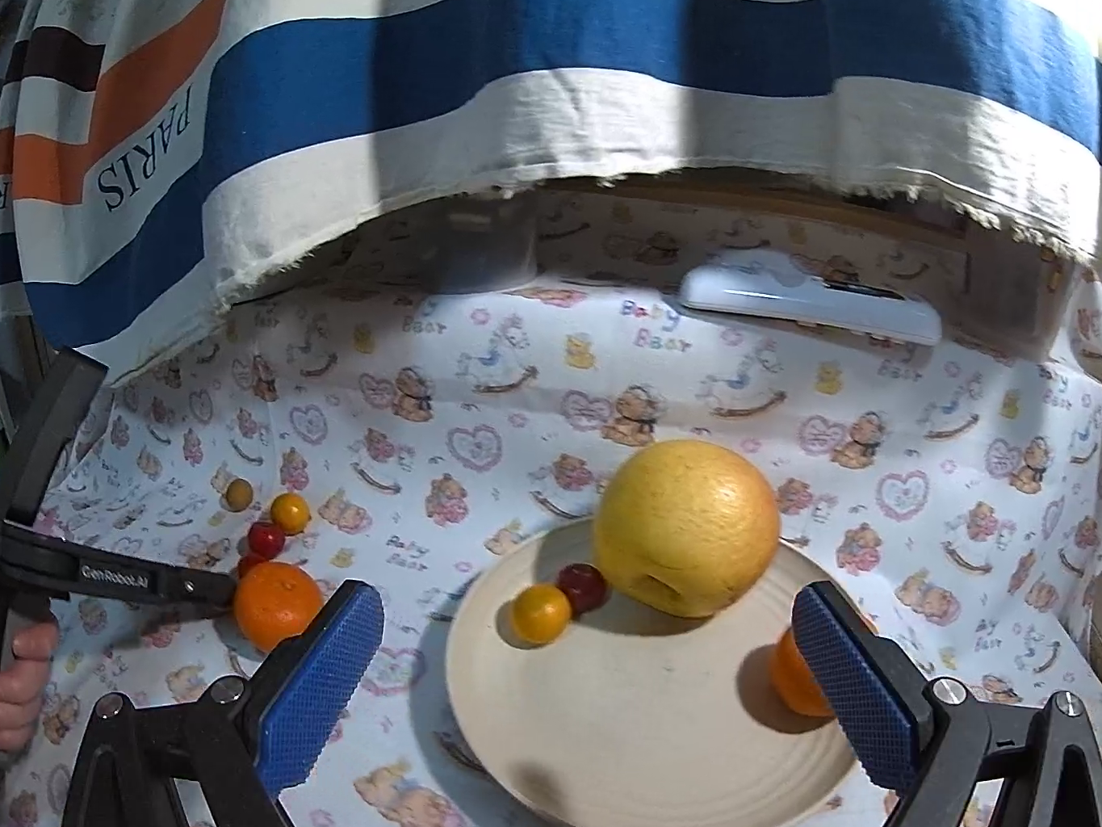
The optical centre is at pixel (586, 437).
- Give me the signed offset of the big yellow grapefruit from the camera along each of the axes x right, y down, z forward, in inches.
= (1.6, 1.4, 7.9)
